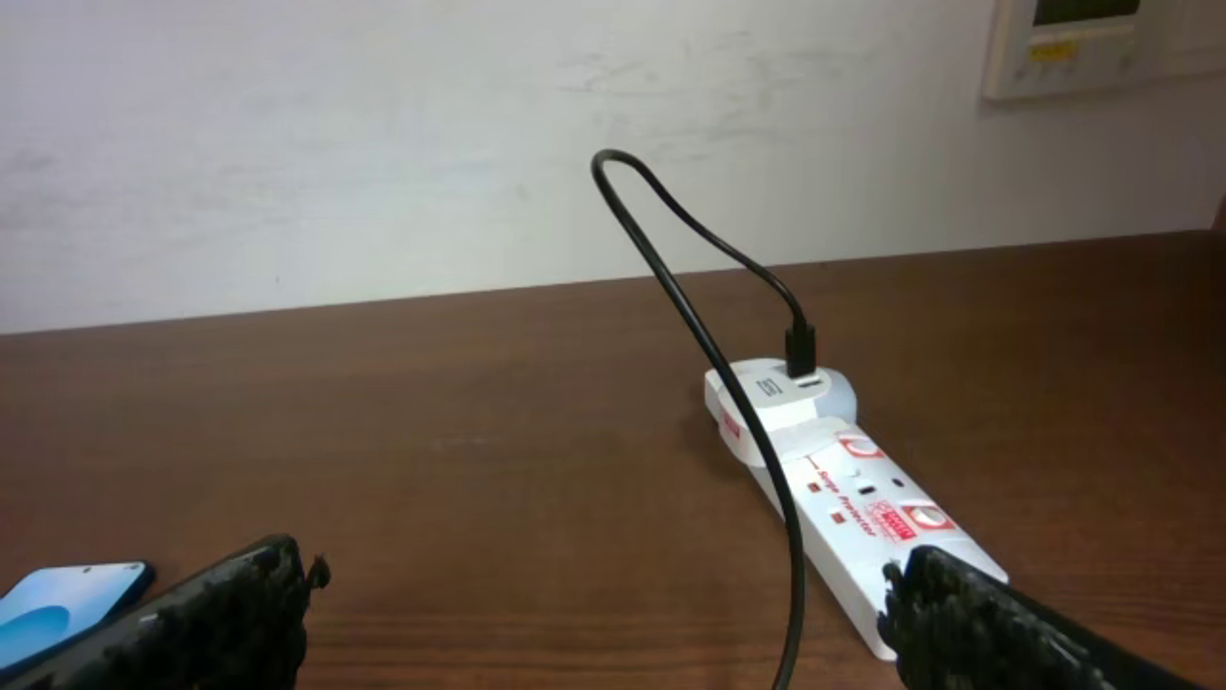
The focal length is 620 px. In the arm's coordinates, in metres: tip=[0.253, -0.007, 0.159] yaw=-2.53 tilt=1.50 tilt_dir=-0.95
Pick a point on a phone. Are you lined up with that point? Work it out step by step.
Phone: at (62, 600)
Where the gripper would land, going straight down: below the picture
Offset right in the picture ≈ -0.298 m
Offset up in the picture ≈ 0.146 m
Picture right, in the arm's axes = (cos(yaw), sin(yaw)) = (cos(-2.53), sin(-2.53)) = (-0.819, -0.574)
Picture up, in the arm's axes = (-sin(yaw), cos(yaw)) = (0.574, -0.819)
Move = offset right × picture right + offset up × picture up = -0.298 × (-0.819, -0.574) + 0.146 × (0.574, -0.819) = (0.328, 0.051) m
New position = tip + move = (0.253, -0.007) + (0.328, 0.051) = (0.581, 0.044) m
Distance to move = √(0.328² + 0.051²) = 0.332 m
Lined up (within 0.02 m)? 0.332 ≥ 0.02, so no
